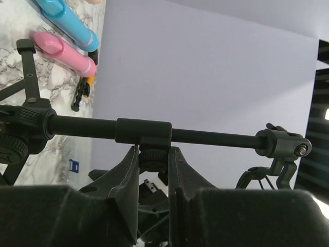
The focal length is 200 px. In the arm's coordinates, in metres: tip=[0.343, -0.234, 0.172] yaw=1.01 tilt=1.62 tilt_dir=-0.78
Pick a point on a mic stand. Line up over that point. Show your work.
Mic stand: pixel (144, 132)
Spot straight below the gripper: (8, 139)
Gap right in the picture ≈ 0.002 m
Gap up in the picture ≈ -0.013 m (measured parallel to the ground, though from here the point appears above the landing spot)
Picture right, in the arm's axes = (cos(yaw), sin(yaw)) = (cos(1.01), sin(1.01)) = (0.532, 0.847)
Picture up, in the arm's axes = (-sin(yaw), cos(yaw)) = (-0.847, 0.532)
Move = gap right × picture right + gap up × picture up = 0.002 × (0.532, 0.847) + (-0.013) × (-0.847, 0.532) = (0.012, -0.005) m
New position = tip + move = (0.343, -0.234) + (0.012, -0.005) = (0.355, -0.239) m
Distance to move = √(0.012² + (-0.005)²) = 0.013 m
Lined up to begin with (within 0.02 m)? 0.013 < 0.02, so yes
